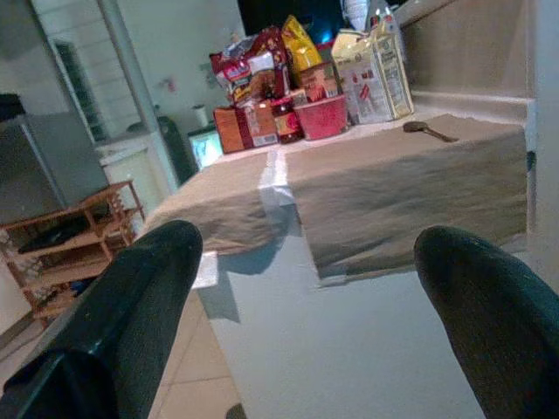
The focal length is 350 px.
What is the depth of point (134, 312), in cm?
6.3
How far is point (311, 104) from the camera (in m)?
0.786
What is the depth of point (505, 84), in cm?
52.7
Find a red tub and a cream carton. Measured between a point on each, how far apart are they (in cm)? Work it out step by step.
Red tub: pixel (323, 118), depth ≈ 79.1 cm
Cream carton: pixel (376, 65), depth ≈ 76.2 cm
Difference in the image plane ≈ 15.4 cm
Depth difference = 79.1 - 76.2 = 2.9 cm
Straight-line distance = sqrt(difference in the image plane^2 + depth difference^2) = sqrt(15.4^2 + 2.9^2) = 15.7 cm
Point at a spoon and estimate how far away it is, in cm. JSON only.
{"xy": [425, 130], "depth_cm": 60.5}
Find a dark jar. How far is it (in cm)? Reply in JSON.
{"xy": [281, 118], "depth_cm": 86.0}
